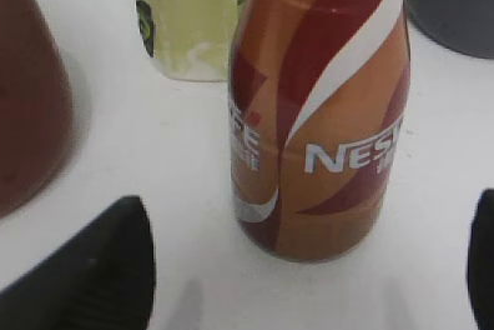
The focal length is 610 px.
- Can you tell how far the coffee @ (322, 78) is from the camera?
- It's about 159 mm away.
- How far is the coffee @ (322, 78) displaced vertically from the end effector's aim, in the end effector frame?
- Approximately 16 mm up.
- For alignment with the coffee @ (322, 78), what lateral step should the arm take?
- Just about 3 mm right.
